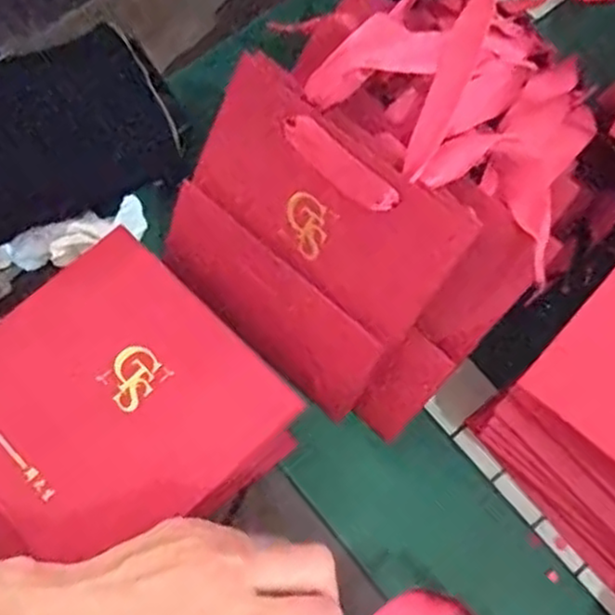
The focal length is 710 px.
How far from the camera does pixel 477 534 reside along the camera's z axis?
37.5 centimetres

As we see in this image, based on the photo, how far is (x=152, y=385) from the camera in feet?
1.155

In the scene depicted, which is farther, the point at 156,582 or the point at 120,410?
the point at 120,410

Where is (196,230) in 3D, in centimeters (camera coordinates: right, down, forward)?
(-6.1, -4.2, 38.9)

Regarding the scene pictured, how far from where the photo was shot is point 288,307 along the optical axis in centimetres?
39.0

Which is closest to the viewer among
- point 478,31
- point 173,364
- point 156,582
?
point 156,582

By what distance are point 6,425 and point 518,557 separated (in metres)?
0.271

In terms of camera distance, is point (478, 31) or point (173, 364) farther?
point (173, 364)

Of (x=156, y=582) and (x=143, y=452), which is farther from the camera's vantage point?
(x=143, y=452)

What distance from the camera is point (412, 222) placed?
32.6 centimetres

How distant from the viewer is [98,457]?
0.340 metres

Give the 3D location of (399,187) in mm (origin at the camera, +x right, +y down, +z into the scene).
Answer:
(42, -55, 324)

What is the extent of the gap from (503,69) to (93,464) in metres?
0.274

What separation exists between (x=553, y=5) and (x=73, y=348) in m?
0.397

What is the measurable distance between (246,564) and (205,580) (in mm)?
19

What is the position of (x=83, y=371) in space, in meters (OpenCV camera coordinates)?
(-0.113, 0.032, 0.353)

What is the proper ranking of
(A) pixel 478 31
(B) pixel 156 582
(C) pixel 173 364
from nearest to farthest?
(B) pixel 156 582 < (A) pixel 478 31 < (C) pixel 173 364

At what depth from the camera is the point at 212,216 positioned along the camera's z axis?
15.00 inches

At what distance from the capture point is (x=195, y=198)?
37.5cm

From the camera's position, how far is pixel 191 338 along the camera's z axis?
1.180ft

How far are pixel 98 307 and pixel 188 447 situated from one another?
0.285 ft

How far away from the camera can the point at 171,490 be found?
333 mm

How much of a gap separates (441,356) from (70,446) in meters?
0.189
